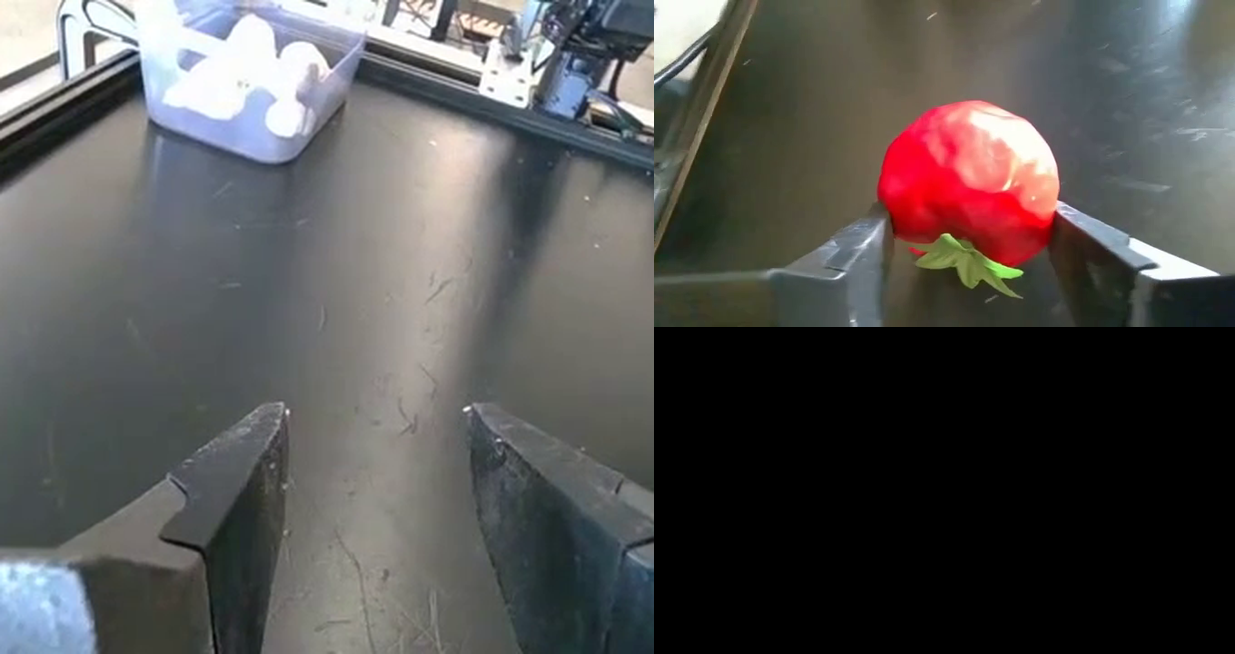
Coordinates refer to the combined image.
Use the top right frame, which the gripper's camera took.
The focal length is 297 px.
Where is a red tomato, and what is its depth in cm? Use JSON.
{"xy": [970, 185], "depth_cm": 8.3}
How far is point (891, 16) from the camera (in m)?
0.21
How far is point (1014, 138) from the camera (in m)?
0.09
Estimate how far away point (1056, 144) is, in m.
0.16
